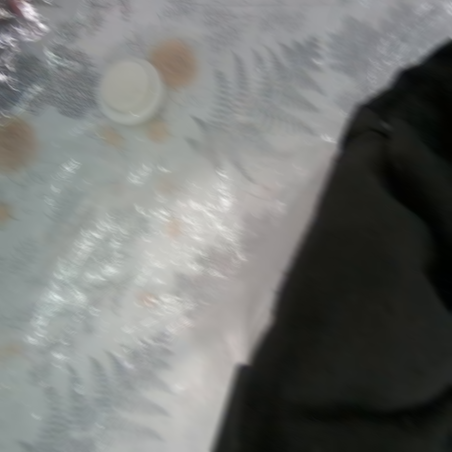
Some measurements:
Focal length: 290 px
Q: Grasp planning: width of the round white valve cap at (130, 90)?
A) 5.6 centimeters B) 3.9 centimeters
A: A
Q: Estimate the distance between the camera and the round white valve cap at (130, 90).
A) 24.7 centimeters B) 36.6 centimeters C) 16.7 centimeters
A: A
